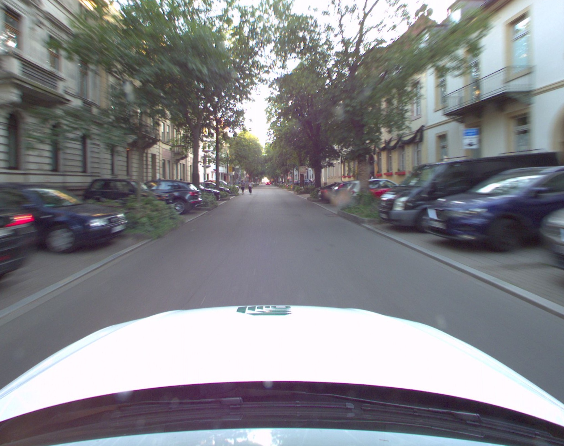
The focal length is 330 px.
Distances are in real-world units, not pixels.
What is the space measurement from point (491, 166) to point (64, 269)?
416 inches

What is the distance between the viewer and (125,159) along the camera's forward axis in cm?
2289

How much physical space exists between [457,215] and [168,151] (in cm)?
2518

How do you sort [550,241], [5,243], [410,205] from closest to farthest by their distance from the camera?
[5,243] → [550,241] → [410,205]

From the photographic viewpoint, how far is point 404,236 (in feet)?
30.1

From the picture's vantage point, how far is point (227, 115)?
1098 inches

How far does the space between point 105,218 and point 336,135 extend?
33.4ft

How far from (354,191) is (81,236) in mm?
11871

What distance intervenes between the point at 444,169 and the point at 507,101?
7.19 m

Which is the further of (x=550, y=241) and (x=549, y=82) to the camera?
(x=549, y=82)

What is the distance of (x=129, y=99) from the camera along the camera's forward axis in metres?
7.87

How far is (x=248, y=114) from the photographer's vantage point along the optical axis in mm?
27180

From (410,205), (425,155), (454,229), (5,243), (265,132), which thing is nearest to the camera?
(5,243)

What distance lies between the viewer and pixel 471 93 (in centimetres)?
1663

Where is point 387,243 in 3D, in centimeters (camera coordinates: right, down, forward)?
(264, 46, 871)

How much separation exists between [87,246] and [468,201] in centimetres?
811

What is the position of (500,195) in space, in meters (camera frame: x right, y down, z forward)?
(4.35, -0.59, 6.95)

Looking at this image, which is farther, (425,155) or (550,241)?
(425,155)

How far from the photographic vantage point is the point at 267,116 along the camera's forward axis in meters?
38.3

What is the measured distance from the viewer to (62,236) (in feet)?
22.2

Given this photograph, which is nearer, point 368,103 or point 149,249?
point 149,249

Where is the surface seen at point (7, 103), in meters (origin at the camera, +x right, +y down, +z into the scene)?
(-9.55, -4.07, 10.40)

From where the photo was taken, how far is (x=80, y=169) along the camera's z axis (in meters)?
17.4
